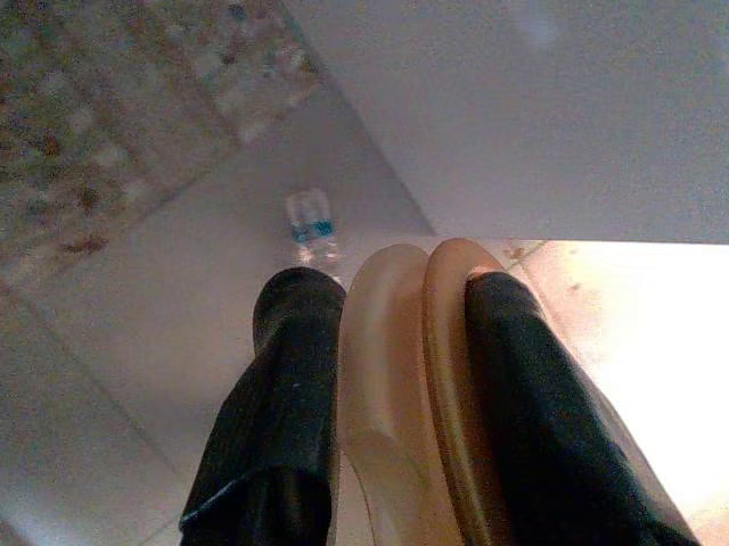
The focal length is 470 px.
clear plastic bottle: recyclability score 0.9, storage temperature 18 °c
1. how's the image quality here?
it's grainy and a bit blurry, with dim light over most of it and a blown-out patch on the right.
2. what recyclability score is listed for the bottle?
the bottle's recyclability score is listed as 0.9.
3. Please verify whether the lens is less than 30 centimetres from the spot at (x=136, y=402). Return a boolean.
False
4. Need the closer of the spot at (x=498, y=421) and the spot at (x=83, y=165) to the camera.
The spot at (x=498, y=421).
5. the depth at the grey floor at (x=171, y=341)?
63.8 centimetres.
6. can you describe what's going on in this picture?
the view looks down past a gripper with black outer parts and two tan, rounded pads in the middle. a clear plastic bottle with a blue label lies on a pale tiled floor beyond it. there's a mottled, patterned area in the top left, a plain grey surface in the top right and a very bright patch on the right.
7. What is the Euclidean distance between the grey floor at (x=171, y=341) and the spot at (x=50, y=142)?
30.5 centimetres.
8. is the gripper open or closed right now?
it looks closed, with the two tan pads pressed together or nearly so.
